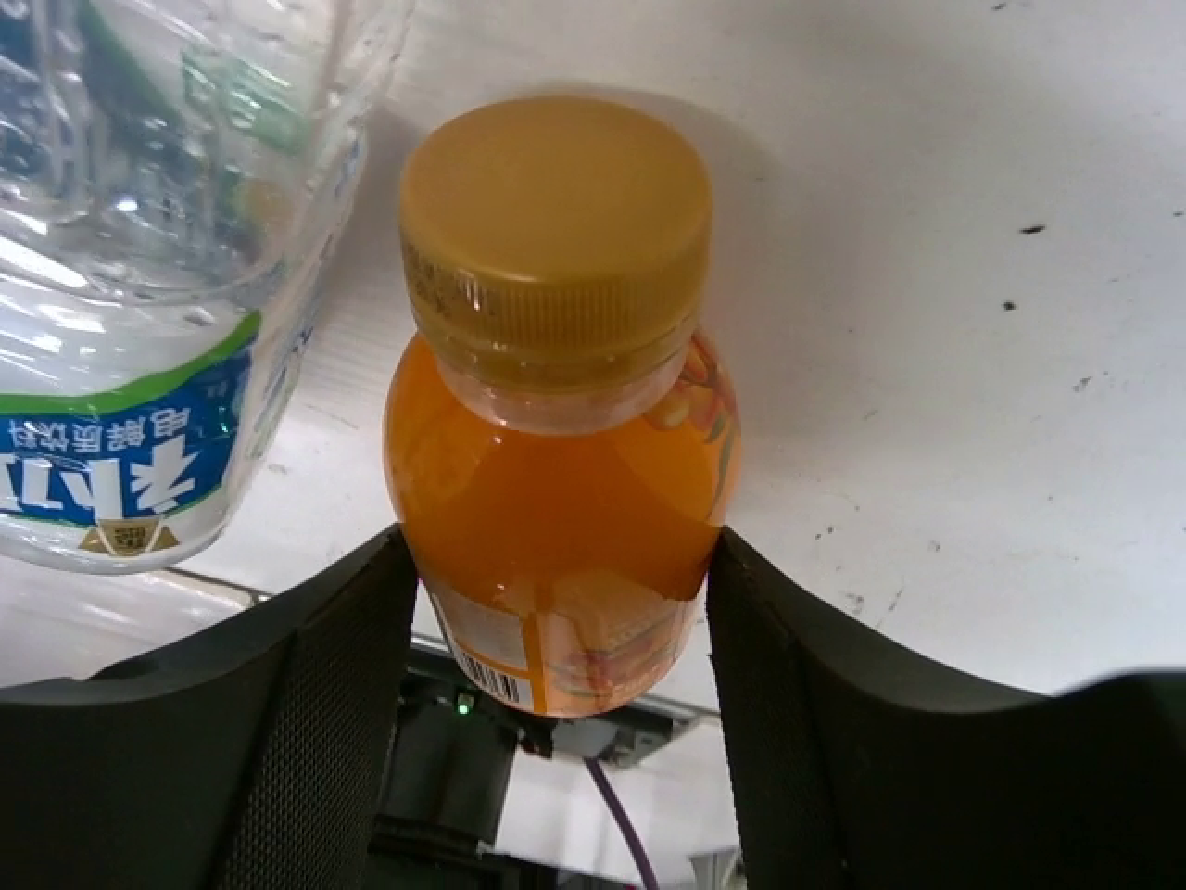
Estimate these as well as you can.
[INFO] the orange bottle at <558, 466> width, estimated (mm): 59
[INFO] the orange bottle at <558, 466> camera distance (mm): 106
